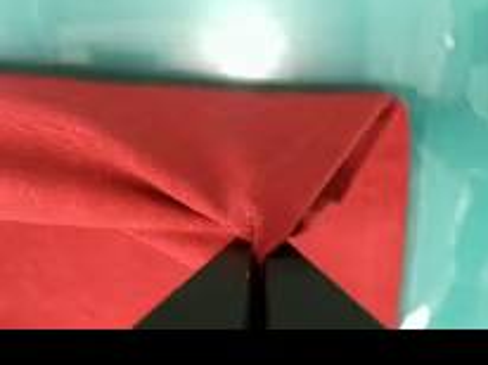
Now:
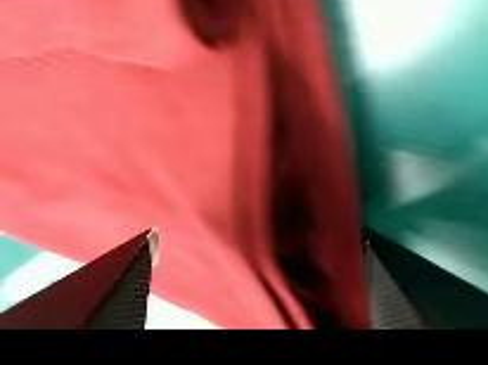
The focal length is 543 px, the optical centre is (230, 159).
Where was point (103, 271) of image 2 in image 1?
on the gripper
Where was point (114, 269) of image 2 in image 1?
on the gripper
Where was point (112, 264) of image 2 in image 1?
on the gripper
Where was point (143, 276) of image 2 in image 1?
on the gripper
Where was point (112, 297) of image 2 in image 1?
on the gripper
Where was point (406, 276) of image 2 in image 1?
on the gripper
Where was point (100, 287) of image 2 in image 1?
on the gripper
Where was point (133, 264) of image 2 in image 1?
on the gripper
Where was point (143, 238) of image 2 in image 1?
on the gripper
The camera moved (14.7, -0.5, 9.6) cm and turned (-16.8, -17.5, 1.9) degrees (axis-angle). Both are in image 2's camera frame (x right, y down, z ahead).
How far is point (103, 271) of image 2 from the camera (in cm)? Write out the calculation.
Match in image 1: it moves with the camera, so can't triangulate
Depth ≈ 13.2 cm
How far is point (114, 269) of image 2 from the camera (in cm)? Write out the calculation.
Match in image 1: it moves with the camera, so can't triangulate
Depth ≈ 13.4 cm
